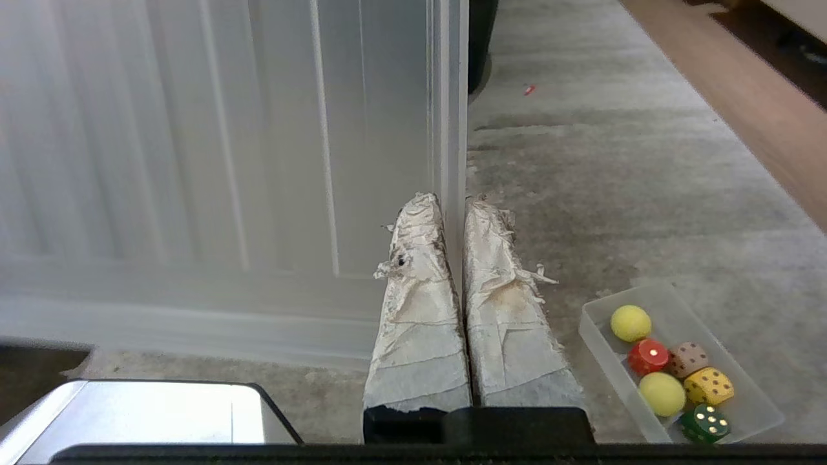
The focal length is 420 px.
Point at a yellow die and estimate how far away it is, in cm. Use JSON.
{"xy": [707, 385], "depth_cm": 65.3}
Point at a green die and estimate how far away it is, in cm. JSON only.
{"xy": [705, 425], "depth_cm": 62.1}
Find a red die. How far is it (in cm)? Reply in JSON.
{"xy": [647, 354], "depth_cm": 69.0}
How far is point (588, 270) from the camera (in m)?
0.864
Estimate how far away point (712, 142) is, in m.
1.126
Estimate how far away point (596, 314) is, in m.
0.745
